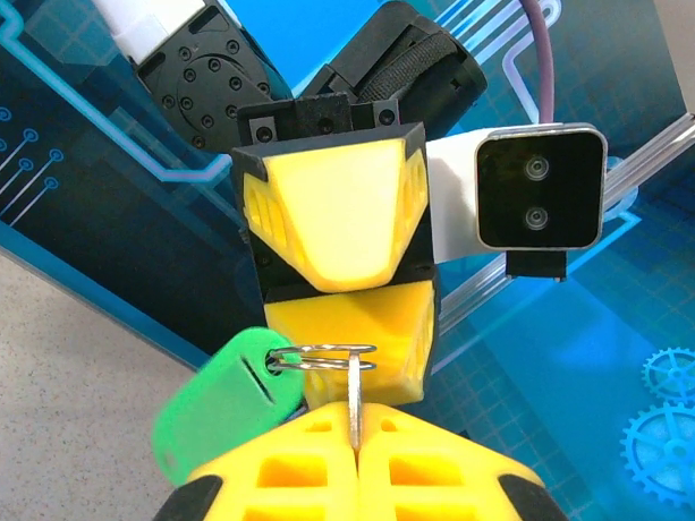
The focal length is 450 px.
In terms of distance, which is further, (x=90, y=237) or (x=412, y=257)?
(x=90, y=237)

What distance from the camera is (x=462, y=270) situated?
86.2 cm

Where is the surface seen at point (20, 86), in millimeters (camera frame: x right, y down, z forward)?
(-420, -224, 571)

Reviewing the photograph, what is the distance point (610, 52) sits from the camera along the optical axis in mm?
703

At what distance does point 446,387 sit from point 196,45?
0.72 m

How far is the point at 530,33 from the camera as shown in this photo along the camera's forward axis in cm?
66.3

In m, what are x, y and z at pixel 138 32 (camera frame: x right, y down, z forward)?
(-0.102, -0.112, 0.217)

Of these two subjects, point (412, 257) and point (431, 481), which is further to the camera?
point (412, 257)

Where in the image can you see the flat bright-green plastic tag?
(220, 411)

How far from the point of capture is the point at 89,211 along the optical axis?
664mm

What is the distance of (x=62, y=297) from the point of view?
626mm

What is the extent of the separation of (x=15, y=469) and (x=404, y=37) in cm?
51.7

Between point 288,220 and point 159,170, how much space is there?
2.061 ft

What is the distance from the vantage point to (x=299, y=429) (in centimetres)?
7.8

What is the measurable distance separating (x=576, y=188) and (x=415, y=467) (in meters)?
0.12

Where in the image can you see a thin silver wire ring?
[329,364]

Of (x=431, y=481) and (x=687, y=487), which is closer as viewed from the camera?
(x=431, y=481)

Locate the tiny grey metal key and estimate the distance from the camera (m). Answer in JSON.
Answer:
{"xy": [353, 409], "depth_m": 0.077}

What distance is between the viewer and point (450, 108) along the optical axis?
226mm

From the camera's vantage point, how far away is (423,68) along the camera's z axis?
0.22 meters
